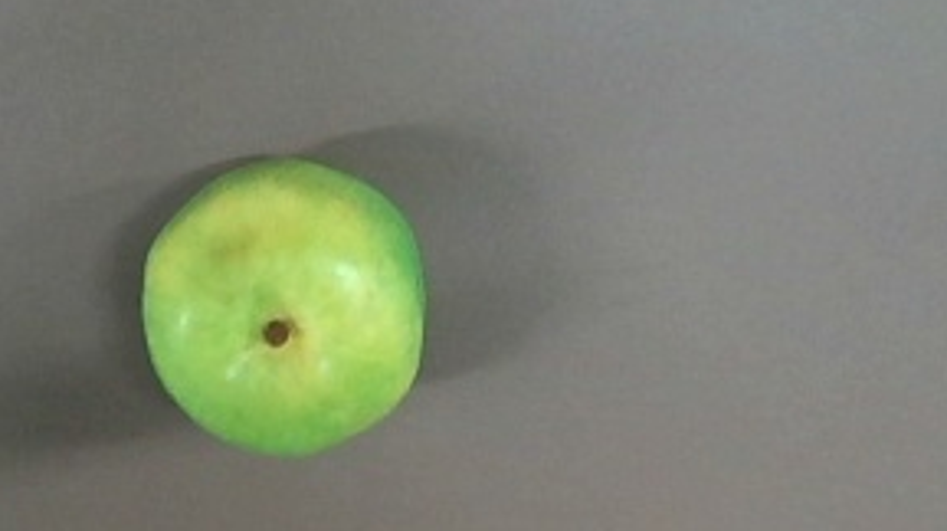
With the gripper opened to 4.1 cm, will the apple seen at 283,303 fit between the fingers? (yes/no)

No

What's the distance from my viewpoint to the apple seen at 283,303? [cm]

33.4

